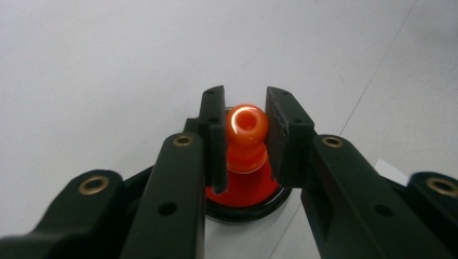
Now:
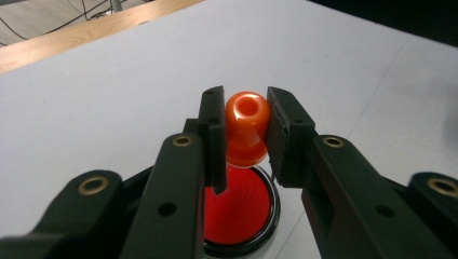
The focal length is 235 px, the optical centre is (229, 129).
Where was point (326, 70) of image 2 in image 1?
[341, 10]
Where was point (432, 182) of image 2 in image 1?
on the gripper
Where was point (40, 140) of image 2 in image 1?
[12, 96]
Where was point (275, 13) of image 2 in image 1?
out of view
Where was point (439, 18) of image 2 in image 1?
out of view
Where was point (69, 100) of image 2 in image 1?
[42, 48]
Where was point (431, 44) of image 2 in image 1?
out of view
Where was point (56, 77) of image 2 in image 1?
[21, 19]
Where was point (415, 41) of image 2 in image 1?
out of view
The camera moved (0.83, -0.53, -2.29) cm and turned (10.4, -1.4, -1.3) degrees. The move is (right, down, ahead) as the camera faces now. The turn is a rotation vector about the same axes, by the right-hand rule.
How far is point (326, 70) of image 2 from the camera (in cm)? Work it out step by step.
Match in image 1: (341, 10)
Lens distortion: small
Corrected for the turn = (341, 10) rotated by (-10.4, 1.4, 1.3) degrees = (342, 61)
Disparity in x = 342 - 326 = 16 px
Pixels from centre = 342 - 229 = 113 px
Depth = (focal length * move right - pixels from centre * move ahead) / disparity = (235 * 0.83 - 113 * (-2.29)) / 16 = (195.05 - (-258.77)) / 16 = 453.82 / 16 = 28.4 cm
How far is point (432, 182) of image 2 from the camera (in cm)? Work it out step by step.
Match in image 1: it moves with the camera, so can't triangulate
Estimated depth: about 5.9 cm
